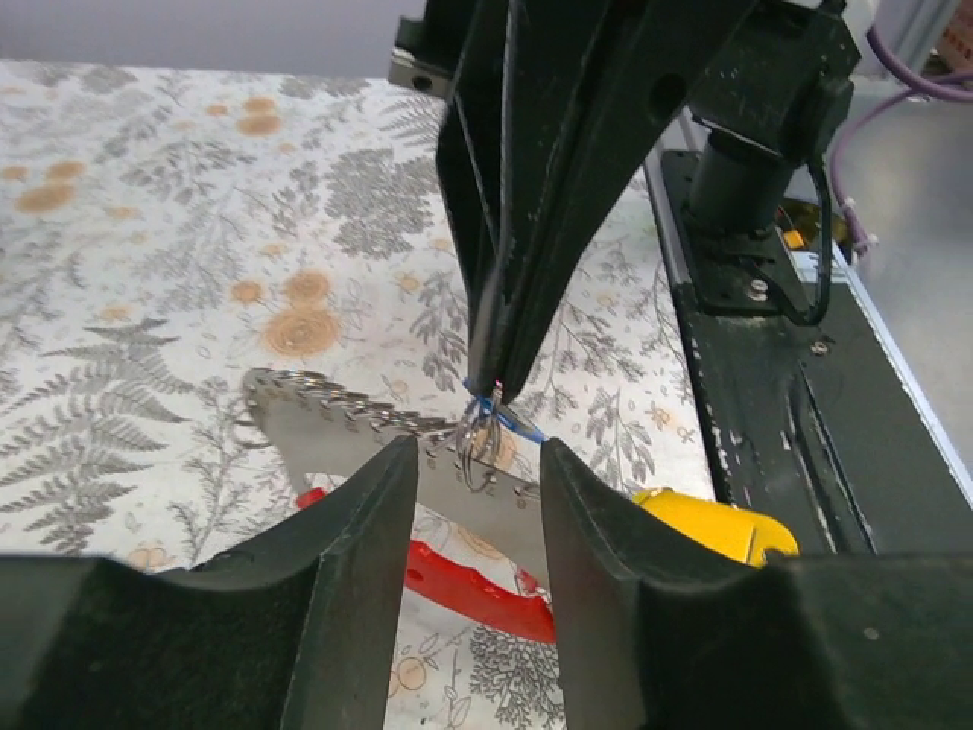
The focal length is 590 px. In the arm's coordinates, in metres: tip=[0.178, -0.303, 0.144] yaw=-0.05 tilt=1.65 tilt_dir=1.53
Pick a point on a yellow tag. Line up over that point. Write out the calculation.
Yellow tag: pixel (741, 536)
Spot straight below the gripper: (474, 529)
Gap right in the image ~ 0.072 m
Gap up in the image ~ -0.011 m
Image right, in the arm's axes = (cos(yaw), sin(yaw)) = (cos(-0.05), sin(-0.05)) = (0.999, -0.050)
Image up, in the arm's axes = (-sin(yaw), cos(yaw)) = (0.050, 0.999)
Move = gap right * image right + gap up * image up = 0.072 * (0.999, -0.050) + (-0.011) * (0.050, 0.999) = (0.071, -0.015) m
Goal = tip + move = (0.178, -0.303) + (0.071, -0.015) = (0.249, -0.318) m
Length of the move = sqrt(0.071**2 + (-0.015)**2) = 0.073 m
Lined up before the move (within 0.02 m)? 0.073 >= 0.02, so no
